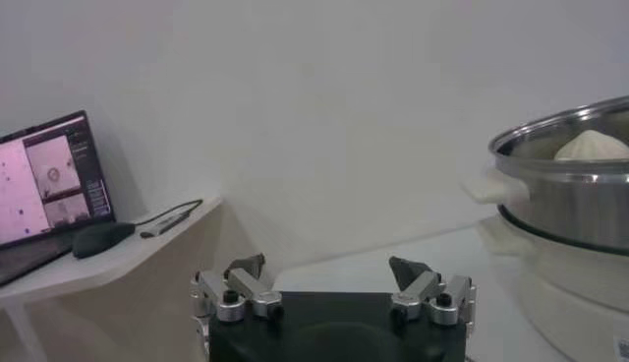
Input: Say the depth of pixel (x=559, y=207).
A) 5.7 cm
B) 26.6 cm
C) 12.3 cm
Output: B
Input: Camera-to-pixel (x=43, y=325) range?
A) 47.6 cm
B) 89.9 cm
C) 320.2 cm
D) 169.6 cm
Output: B
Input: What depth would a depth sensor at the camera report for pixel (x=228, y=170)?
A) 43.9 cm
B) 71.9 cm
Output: B
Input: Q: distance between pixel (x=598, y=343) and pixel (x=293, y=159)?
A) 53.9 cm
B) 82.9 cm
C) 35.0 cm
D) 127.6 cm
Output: A
